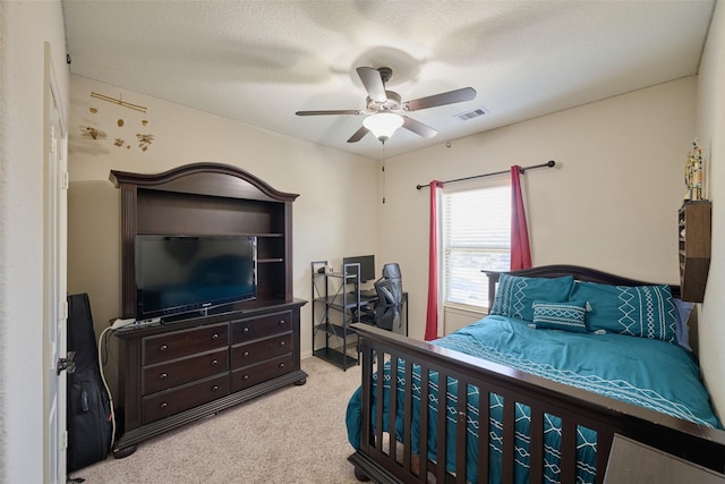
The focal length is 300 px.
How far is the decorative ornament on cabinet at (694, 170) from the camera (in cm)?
164.7
